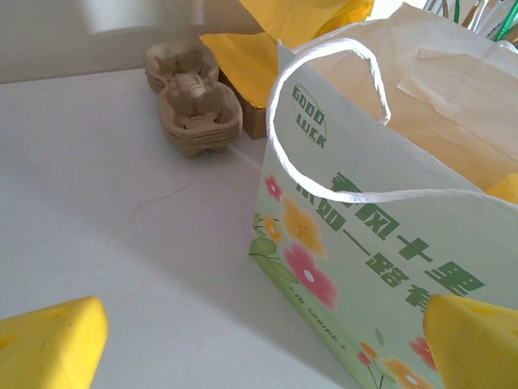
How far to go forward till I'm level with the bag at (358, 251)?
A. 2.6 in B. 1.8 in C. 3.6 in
C. 3.6 in
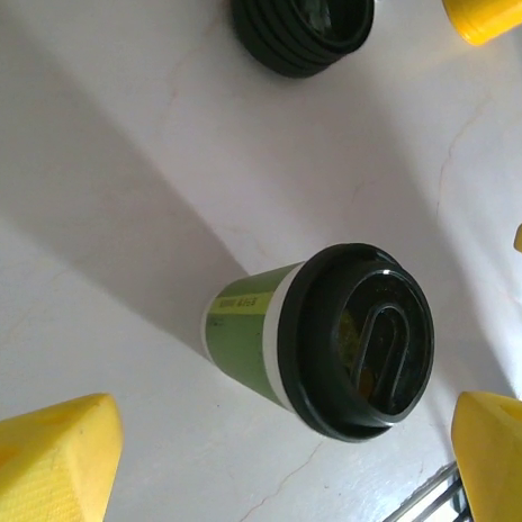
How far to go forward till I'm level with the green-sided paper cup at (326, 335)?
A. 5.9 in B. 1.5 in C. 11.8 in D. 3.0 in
D. 3.0 in
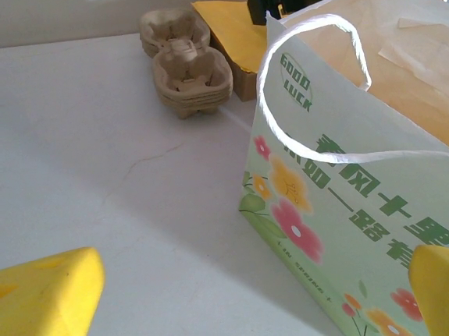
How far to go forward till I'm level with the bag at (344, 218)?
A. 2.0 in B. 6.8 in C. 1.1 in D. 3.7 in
D. 3.7 in
